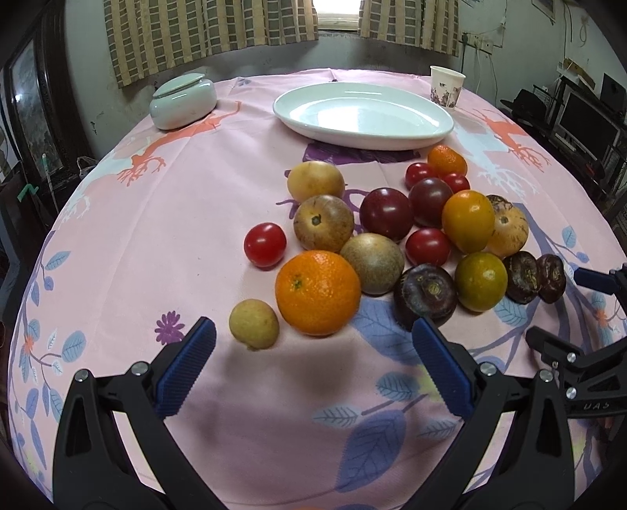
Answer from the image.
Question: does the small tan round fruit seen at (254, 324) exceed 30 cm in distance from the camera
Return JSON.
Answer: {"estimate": false}

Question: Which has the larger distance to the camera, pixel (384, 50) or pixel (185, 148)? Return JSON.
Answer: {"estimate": "pixel (384, 50)"}

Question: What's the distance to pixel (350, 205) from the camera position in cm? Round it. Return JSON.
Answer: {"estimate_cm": 20}

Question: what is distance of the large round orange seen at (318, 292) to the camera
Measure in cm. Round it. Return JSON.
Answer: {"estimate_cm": 11}

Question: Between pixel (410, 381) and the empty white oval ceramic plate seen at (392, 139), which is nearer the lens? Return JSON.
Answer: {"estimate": "pixel (410, 381)"}

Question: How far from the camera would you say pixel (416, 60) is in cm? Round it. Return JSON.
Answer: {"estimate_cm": 78}

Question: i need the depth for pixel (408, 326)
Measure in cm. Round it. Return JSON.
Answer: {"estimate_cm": 12}

